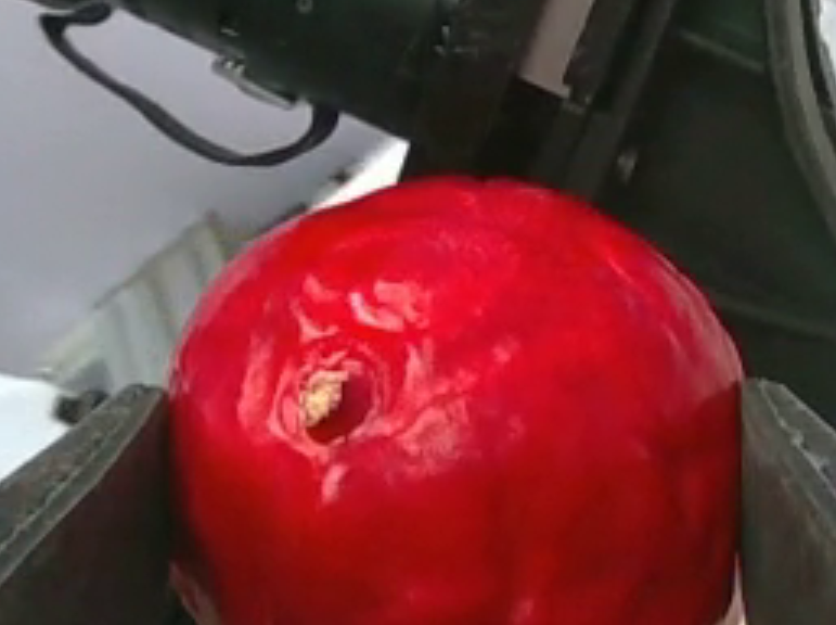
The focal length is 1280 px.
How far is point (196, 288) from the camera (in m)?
0.737
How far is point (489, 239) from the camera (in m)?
0.135
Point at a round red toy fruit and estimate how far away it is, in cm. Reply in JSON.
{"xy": [453, 402], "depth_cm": 12.1}
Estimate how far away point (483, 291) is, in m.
0.128
